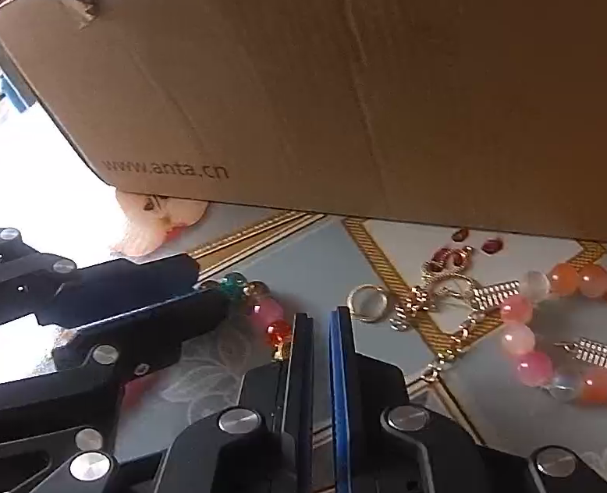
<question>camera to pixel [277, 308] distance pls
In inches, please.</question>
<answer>Roughly 6.6in from the viewpoint.</answer>
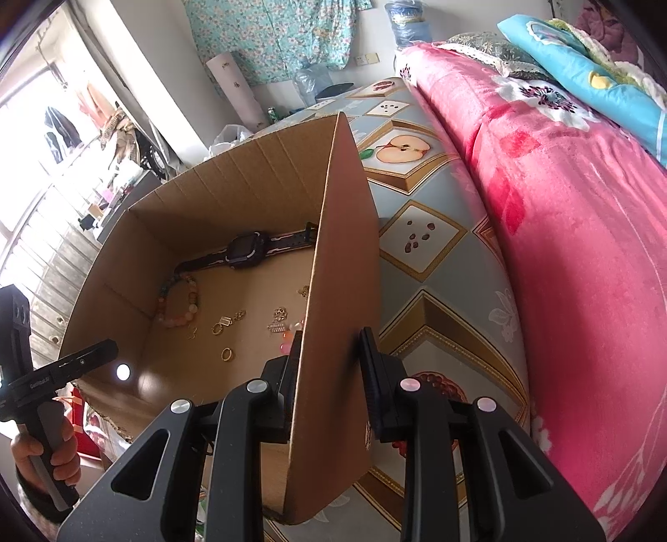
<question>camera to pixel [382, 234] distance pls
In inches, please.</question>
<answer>Roughly 8.9in from the viewpoint.</answer>
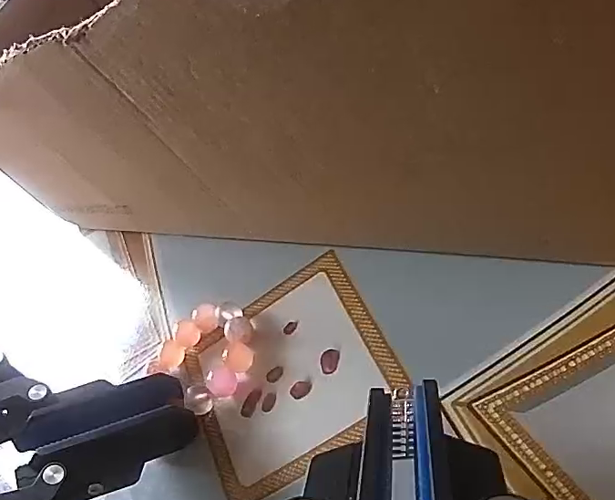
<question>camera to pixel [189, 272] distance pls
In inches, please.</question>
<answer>Roughly 8.8in from the viewpoint.</answer>
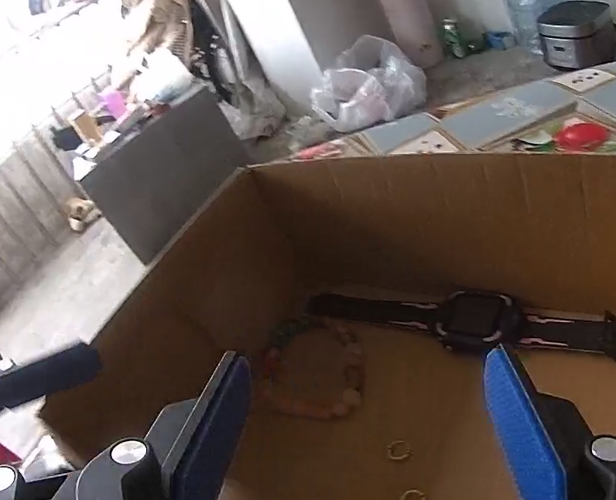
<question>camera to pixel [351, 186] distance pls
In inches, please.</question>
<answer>Roughly 11.2in from the viewpoint.</answer>
